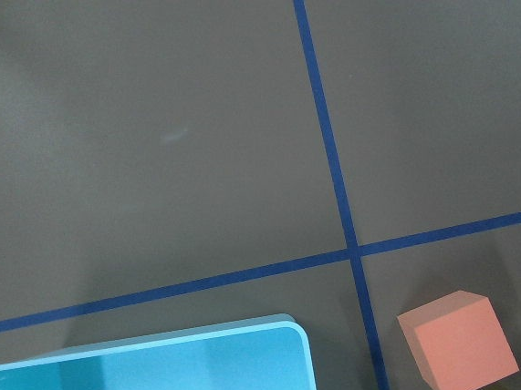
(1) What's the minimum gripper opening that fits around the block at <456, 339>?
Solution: Approx. 2.9 inches
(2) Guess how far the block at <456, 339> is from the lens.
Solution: Approx. 13.0 inches
